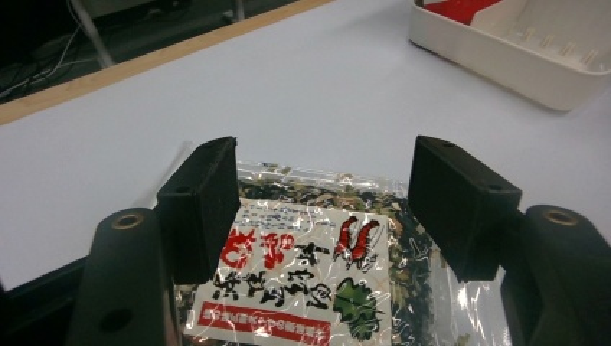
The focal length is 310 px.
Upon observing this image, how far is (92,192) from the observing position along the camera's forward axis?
258 millimetres

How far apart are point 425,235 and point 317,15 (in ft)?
1.279

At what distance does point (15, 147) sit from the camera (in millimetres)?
292

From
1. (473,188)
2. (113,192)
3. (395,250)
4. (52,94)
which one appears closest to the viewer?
(473,188)

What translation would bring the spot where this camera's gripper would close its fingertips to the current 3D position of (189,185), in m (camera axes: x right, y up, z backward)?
(-0.034, -0.008, 0.030)

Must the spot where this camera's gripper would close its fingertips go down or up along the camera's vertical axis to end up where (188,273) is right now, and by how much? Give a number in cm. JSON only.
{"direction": "down", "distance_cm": 3.1}

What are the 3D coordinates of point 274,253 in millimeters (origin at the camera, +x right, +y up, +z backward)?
(-21, -53, -209)

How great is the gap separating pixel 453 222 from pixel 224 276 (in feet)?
0.511

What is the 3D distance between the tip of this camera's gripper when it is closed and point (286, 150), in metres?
0.184

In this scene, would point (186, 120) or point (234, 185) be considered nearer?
point (234, 185)

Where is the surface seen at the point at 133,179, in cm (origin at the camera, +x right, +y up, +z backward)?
(-14.8, -0.5, -26.7)

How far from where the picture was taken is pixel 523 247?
6.8 cm

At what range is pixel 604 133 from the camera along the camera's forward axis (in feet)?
1.009

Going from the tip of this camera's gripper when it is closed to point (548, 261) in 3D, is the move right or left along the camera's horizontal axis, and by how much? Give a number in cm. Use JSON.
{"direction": "right", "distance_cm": 4.1}

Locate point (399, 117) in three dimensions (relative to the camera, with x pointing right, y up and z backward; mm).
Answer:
(97, 58, -323)

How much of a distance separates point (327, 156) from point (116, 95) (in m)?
0.249

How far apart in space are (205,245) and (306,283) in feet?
0.424

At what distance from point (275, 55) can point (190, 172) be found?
13.77 inches

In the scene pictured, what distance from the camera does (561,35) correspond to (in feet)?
1.266

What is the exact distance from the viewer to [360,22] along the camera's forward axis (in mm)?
464

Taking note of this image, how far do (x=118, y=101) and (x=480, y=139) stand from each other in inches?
14.84

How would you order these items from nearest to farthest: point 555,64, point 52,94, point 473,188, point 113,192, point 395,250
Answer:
point 473,188, point 395,250, point 113,192, point 555,64, point 52,94

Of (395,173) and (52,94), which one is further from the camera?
(52,94)

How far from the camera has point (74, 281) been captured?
0.065 meters

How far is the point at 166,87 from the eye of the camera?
13.96 inches

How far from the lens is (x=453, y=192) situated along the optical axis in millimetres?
85
